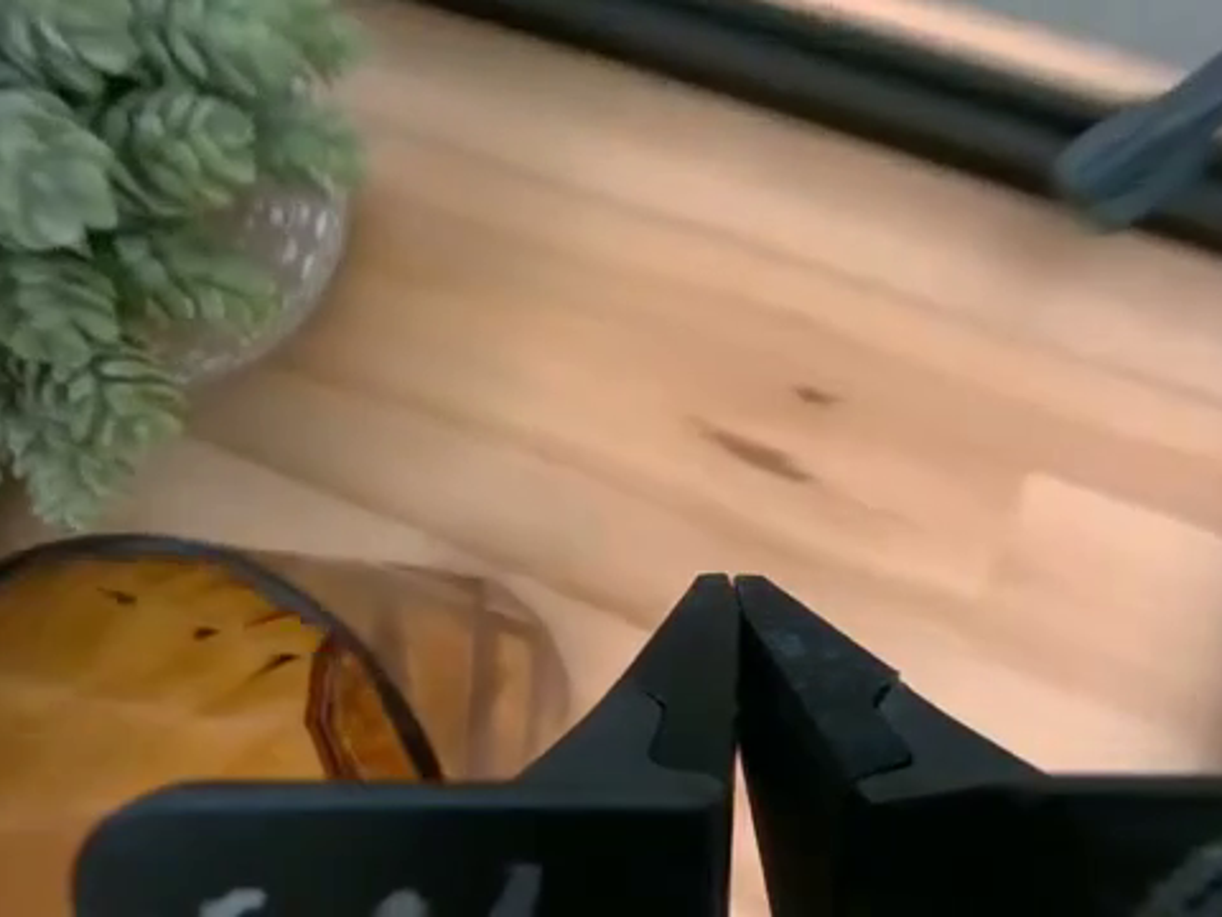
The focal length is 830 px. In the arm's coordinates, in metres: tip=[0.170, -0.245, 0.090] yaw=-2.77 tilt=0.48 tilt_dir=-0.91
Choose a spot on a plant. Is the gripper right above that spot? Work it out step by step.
Plant: pixel (70, 123)
Spot straight below the gripper: (761, 579)
Error right in the picture ≈ -0.089 m
Error up in the picture ≈ 0.065 m
Picture right, in the arm's axes = (cos(yaw), sin(yaw)) = (cos(-2.77), sin(-2.77)) = (-0.932, -0.363)
Picture up, in the arm's axes = (-sin(yaw), cos(yaw)) = (0.363, -0.932)
Move = error right · picture right + error up · picture up = -0.089 · (-0.932, -0.363) + 0.065 · (0.363, -0.932) = (0.107, -0.028) m
Target = tip + move = (0.170, -0.245) + (0.107, -0.028) = (0.277, -0.273) m
Length of the move = √(0.107² + (-0.028)²) = 0.111 m
Lined up (within 0.02 m)? 0.111 ≥ 0.02, so no
